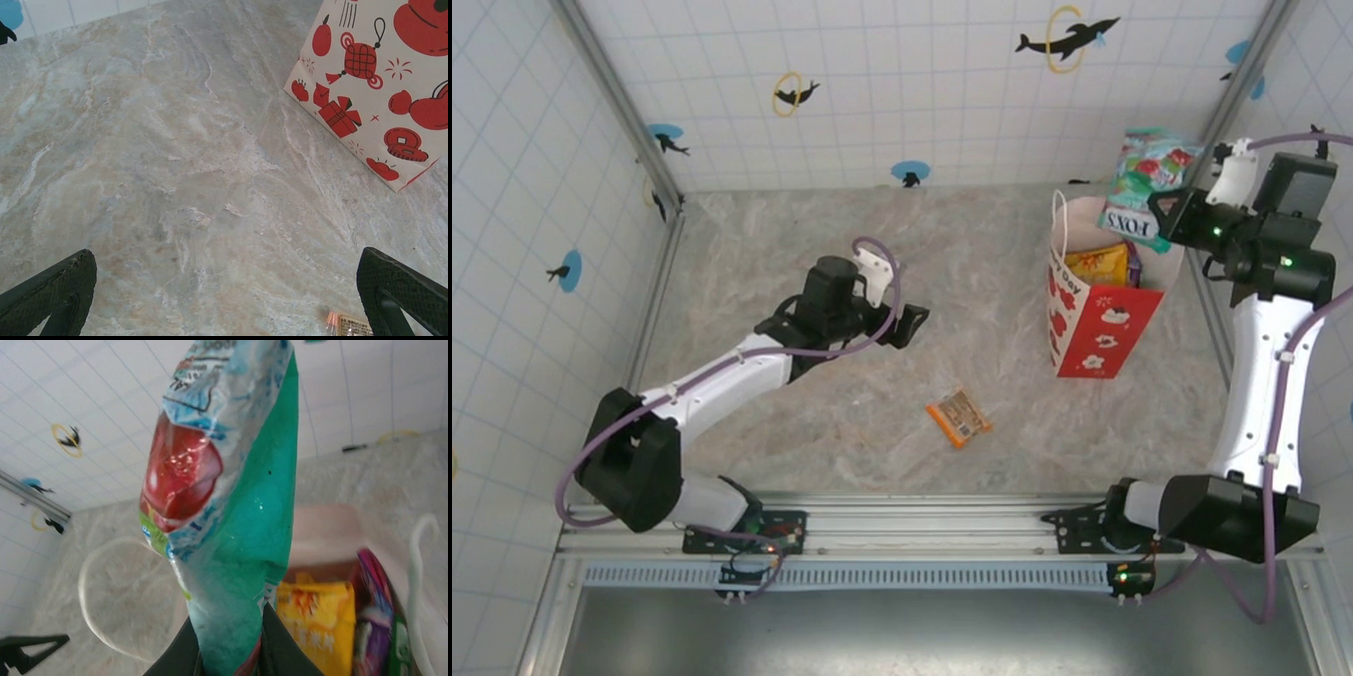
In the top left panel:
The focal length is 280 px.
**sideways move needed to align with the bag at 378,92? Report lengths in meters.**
Right by 0.156 meters.

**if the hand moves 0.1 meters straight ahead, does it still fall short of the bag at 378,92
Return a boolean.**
True

